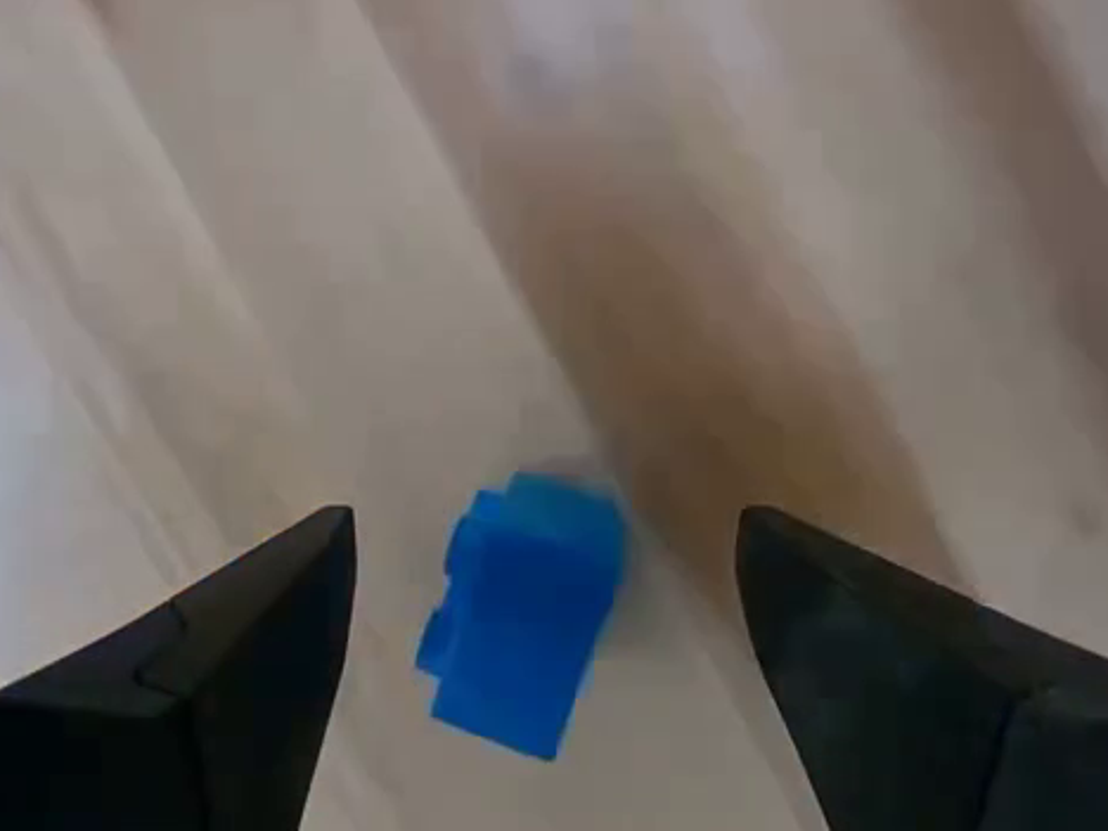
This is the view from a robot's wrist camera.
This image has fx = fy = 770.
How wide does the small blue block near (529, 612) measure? 1.0 in
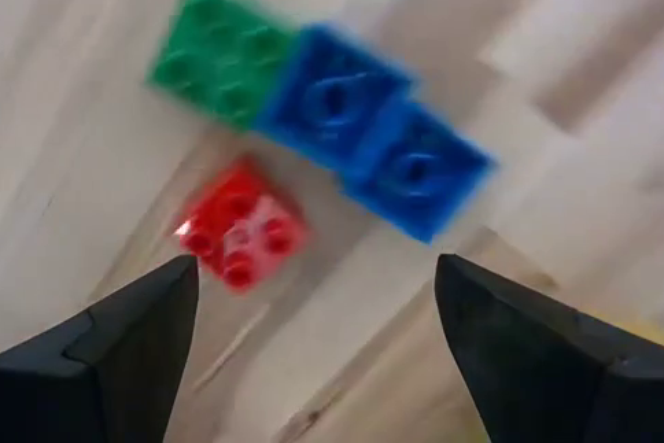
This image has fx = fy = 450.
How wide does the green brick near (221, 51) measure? 1.2 in
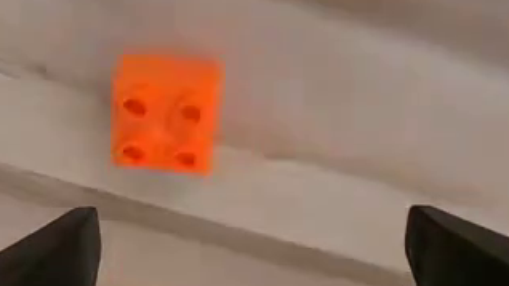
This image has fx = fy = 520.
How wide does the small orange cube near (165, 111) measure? 1.2 in
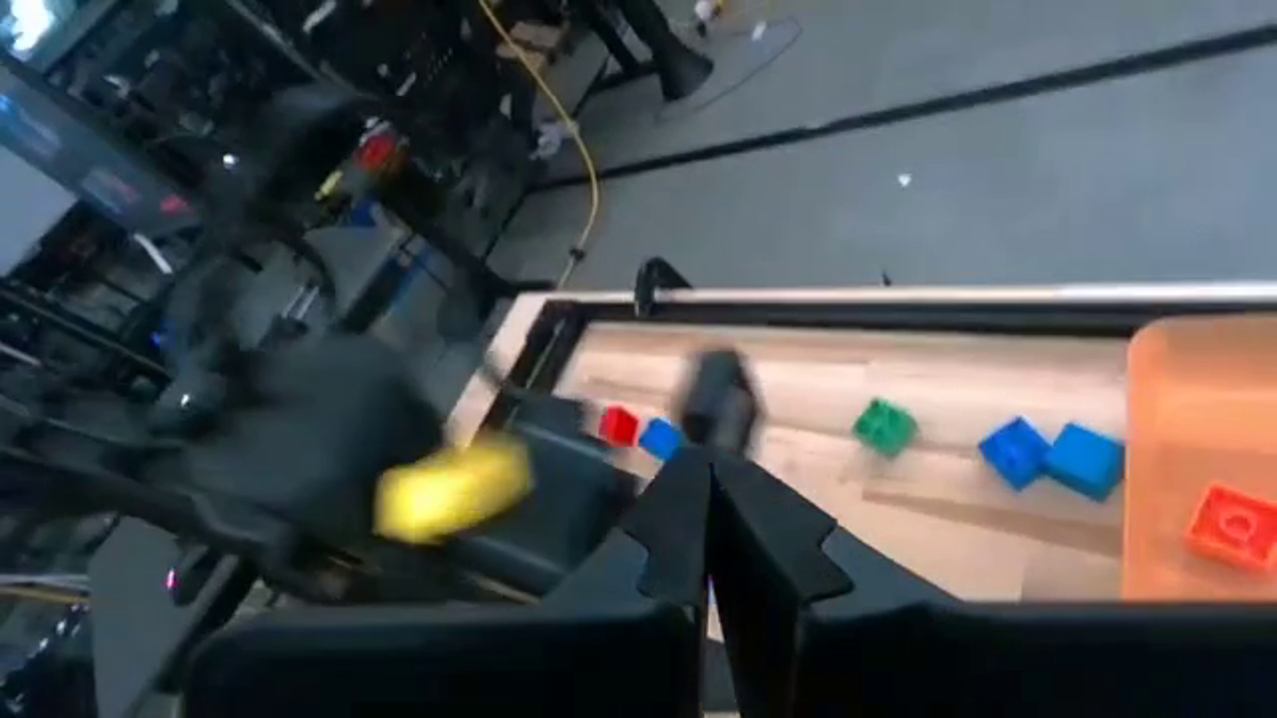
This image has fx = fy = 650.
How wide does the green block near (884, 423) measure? 1.5 in
